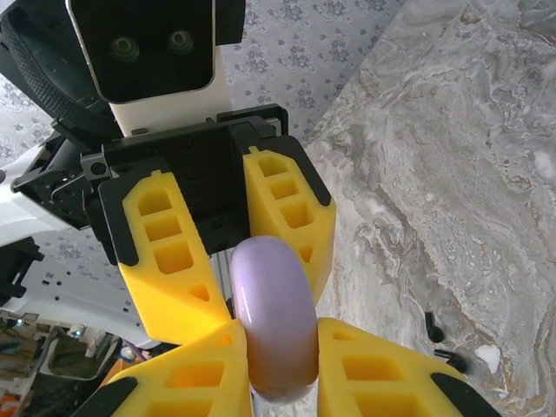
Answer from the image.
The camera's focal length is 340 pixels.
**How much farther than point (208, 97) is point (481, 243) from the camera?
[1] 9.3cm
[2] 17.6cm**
2

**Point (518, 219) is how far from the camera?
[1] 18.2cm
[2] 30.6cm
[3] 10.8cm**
2

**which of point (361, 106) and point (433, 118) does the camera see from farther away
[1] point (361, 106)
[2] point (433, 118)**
1

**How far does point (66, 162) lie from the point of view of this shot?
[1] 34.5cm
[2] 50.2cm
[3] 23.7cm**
3

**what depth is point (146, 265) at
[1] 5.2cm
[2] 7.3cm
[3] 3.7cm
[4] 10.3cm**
4

